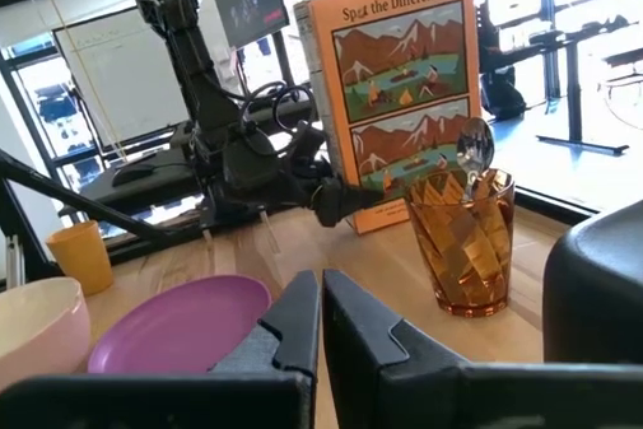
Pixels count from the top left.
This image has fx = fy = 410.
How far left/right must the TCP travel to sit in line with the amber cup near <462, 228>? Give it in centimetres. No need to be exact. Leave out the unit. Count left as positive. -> -13
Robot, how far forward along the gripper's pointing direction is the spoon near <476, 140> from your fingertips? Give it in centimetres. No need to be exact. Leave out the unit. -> 26
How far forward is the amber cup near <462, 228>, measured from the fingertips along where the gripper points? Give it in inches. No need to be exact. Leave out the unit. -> 8
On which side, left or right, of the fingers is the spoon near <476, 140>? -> right
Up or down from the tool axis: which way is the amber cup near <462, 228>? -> down
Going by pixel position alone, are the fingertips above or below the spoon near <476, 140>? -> below
